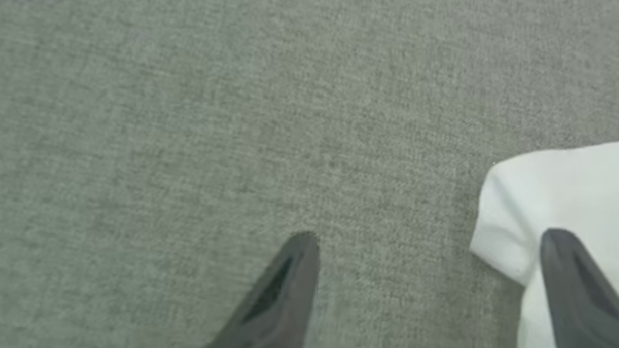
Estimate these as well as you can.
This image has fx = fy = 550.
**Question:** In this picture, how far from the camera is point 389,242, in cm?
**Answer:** 13.3 cm

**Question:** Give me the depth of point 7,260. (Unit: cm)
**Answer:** 12.6 cm

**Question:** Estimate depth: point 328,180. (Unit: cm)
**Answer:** 14.0 cm

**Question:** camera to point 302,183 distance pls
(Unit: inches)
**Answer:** 5.5 in

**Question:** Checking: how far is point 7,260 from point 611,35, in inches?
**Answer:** 7.5 in

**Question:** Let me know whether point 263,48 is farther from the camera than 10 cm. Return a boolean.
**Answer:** True

